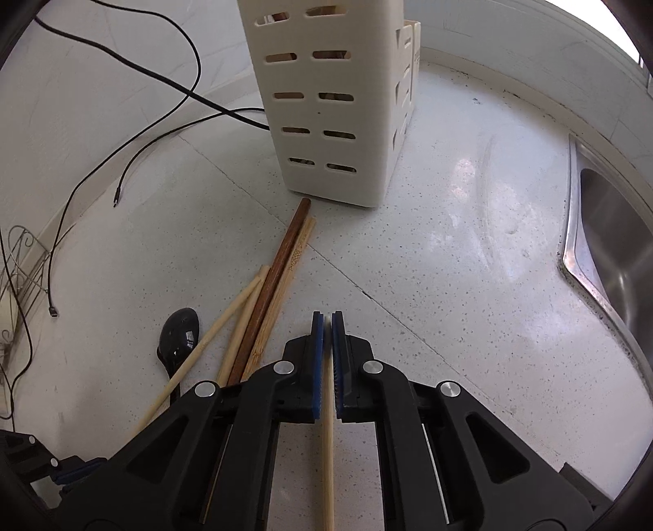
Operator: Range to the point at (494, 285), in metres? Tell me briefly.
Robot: Around 0.134 m.
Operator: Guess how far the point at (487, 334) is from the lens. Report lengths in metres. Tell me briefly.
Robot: About 0.119 m from the camera.
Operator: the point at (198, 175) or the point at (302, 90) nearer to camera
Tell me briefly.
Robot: The point at (302, 90).
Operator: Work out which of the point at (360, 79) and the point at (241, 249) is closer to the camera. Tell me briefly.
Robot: The point at (360, 79) sits closer.
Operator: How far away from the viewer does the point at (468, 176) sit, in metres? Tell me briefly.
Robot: The depth is 0.190 m.
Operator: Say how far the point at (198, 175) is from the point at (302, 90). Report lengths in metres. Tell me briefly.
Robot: Close to 0.167 m.
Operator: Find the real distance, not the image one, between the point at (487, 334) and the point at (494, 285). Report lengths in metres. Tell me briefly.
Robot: Straight line: 0.034 m.
